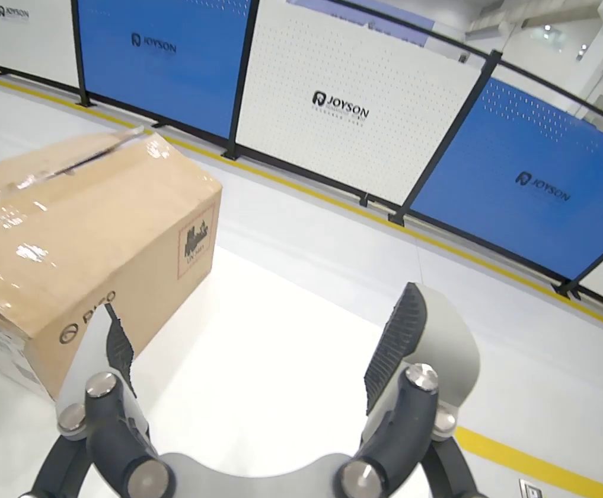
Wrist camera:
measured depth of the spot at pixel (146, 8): 1.90 m
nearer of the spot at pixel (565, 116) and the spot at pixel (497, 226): the spot at pixel (565, 116)
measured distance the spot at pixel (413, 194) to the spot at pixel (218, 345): 2.30 m
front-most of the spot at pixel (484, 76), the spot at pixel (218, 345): the spot at pixel (218, 345)
